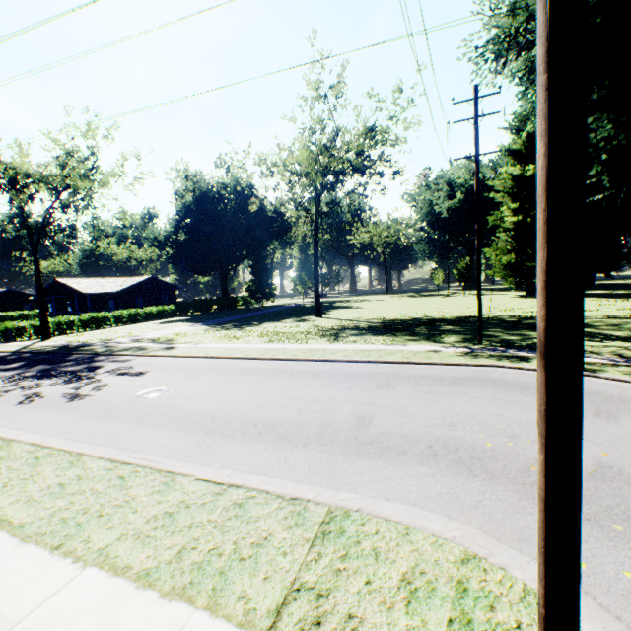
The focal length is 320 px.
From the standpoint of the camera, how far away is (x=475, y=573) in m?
3.59

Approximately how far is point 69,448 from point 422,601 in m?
7.96

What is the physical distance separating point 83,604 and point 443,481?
5130 mm

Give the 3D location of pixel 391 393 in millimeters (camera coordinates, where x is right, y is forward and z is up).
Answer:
(2344, 9680, -2405)

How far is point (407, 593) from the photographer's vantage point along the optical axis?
3.42m

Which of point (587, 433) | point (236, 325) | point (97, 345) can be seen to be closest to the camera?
point (587, 433)

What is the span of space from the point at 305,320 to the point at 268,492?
84.4ft

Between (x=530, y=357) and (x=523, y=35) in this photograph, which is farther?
(x=523, y=35)

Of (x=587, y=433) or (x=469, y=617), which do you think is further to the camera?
(x=587, y=433)

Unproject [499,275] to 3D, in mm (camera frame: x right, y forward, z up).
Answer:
(25298, 43406, 5494)

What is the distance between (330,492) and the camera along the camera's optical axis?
5.34 metres

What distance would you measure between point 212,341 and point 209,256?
30.7m

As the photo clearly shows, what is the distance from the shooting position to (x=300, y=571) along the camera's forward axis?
3.77m

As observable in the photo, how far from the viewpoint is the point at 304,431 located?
25.0 feet

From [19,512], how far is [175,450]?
2609 millimetres

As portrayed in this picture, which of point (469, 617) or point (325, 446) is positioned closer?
point (469, 617)

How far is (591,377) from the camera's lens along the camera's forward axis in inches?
392

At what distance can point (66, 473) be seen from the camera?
247 inches

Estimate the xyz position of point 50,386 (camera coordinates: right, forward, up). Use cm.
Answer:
(-1108, 1320, -299)

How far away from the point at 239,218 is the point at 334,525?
53.0 m

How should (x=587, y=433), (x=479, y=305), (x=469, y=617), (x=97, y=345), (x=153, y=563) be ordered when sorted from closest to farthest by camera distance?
(x=469, y=617)
(x=153, y=563)
(x=587, y=433)
(x=479, y=305)
(x=97, y=345)

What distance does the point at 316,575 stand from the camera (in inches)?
146

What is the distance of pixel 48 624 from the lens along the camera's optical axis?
336 centimetres
